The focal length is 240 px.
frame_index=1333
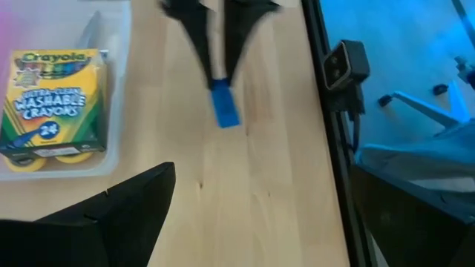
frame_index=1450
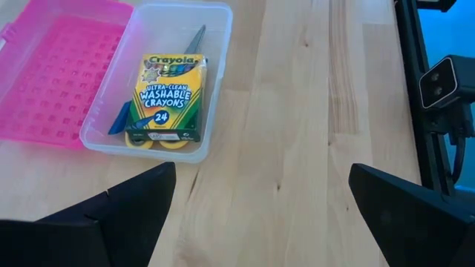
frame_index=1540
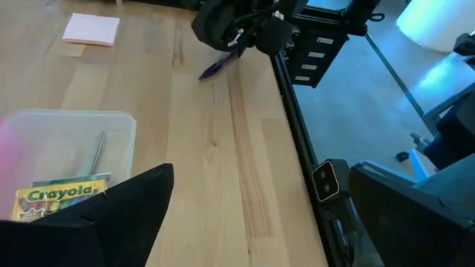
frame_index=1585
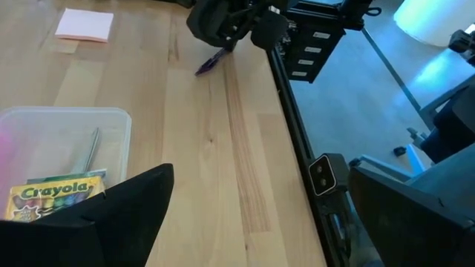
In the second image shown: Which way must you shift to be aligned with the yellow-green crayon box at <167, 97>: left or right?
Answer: Pretty sure it's left.
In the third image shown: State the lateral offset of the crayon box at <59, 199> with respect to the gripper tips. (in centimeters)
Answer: 17.7 cm left, more or less.
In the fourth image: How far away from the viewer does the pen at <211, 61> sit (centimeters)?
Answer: Its depth is about 42.5 cm.
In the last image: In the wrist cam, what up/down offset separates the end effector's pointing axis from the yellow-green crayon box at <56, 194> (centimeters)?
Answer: Go 7.0 cm down.
